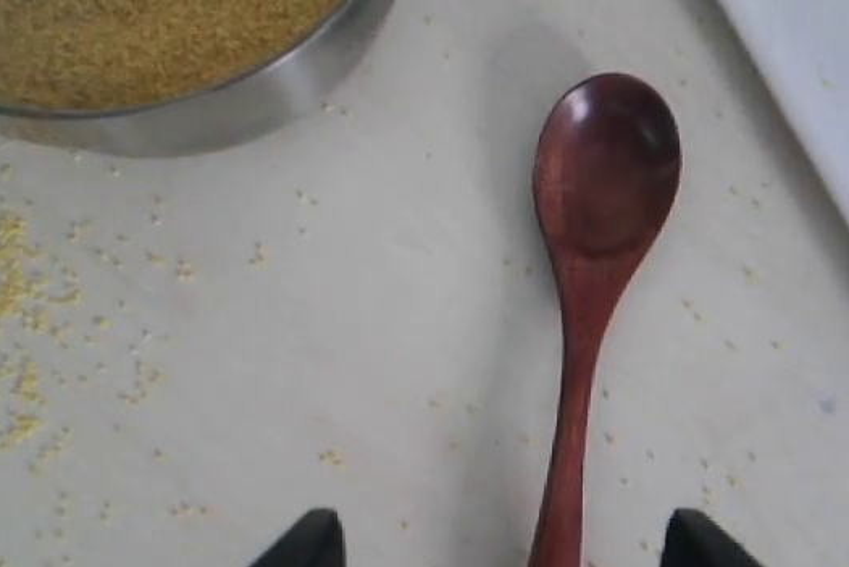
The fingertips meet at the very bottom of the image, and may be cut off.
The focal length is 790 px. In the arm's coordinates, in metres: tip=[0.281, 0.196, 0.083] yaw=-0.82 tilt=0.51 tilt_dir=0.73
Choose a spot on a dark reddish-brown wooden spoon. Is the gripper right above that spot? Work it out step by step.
Dark reddish-brown wooden spoon: pixel (607, 160)
Going straight down, the gripper lands at: (496, 527)
Gap right in the image ≈ 0.030 m
Gap up in the image ≈ 0.102 m
Image right, in the arm's axes = (cos(yaw), sin(yaw)) = (cos(-0.82), sin(-0.82)) = (0.682, -0.731)
Image up, in the arm's axes = (-sin(yaw), cos(yaw)) = (0.731, 0.682)
Move = gap right * image right + gap up * image up = 0.030 * (0.682, -0.731) + 0.102 * (0.731, 0.682) = (0.095, 0.048) m
Target = tip + move = (0.281, 0.196) + (0.095, 0.048) = (0.376, 0.244) m
Distance to move = sqrt(0.095^2 + 0.048^2) = 0.106 m
Lined up (within 0.02 m)? 0.106 >= 0.02, so no
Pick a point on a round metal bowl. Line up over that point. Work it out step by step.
Round metal bowl: pixel (249, 105)
Going straight down, the gripper lands at: (496, 527)
Gap right in the image ≈ -0.055 m
Gap up in the image ≈ 0.091 m
Image right, in the arm's axes = (cos(yaw), sin(yaw)) = (cos(-0.82), sin(-0.82)) = (0.682, -0.731)
Image up, in the arm's axes = (-sin(yaw), cos(yaw)) = (0.731, 0.682)
Move = gap right * image right + gap up * image up = -0.055 * (0.682, -0.731) + 0.091 * (0.731, 0.682) = (0.029, 0.102) m
Target = tip + move = (0.281, 0.196) + (0.029, 0.102) = (0.310, 0.298) m
Distance to move = sqrt(0.029^2 + 0.102^2) = 0.106 m
Lined up already (within 0.02 m)? 0.106 >= 0.02, so no
